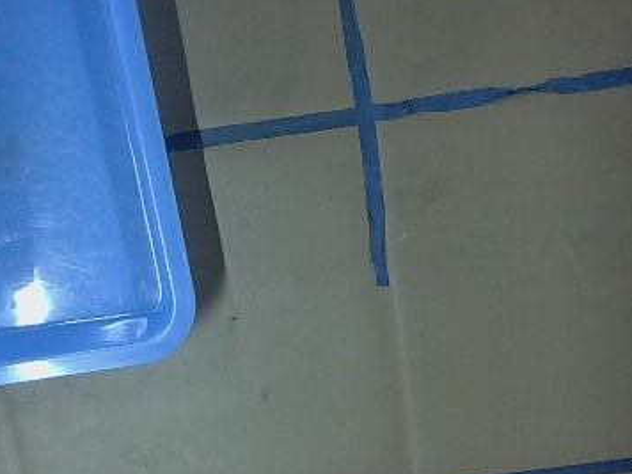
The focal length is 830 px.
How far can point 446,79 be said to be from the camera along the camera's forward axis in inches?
18.24

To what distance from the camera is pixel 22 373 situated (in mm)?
475

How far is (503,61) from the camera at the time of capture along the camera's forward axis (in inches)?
18.13

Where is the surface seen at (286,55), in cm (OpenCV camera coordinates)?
(-1.6, -10.0, 46.3)

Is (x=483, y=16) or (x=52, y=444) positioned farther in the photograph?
(x=52, y=444)

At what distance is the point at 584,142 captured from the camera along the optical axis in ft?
1.54

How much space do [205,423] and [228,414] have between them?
16mm

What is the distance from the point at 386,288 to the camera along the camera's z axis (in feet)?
1.60

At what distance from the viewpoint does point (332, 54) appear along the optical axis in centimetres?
46.2

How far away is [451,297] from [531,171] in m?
0.09

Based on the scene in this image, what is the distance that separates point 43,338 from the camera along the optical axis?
0.49 meters

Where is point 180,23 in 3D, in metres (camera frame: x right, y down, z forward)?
(-0.075, -0.117, 0.461)

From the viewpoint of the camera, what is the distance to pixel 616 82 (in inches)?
18.16

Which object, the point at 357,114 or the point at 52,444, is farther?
the point at 52,444

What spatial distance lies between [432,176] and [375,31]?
8.7 cm

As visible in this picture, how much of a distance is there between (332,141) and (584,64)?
0.15 meters

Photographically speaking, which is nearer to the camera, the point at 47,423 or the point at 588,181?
the point at 588,181

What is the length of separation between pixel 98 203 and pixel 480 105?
8.89 inches

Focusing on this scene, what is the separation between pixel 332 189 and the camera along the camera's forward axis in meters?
0.48

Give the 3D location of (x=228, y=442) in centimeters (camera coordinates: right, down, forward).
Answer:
(-5.5, 12.8, 51.2)

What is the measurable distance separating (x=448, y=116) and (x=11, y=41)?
0.25 metres
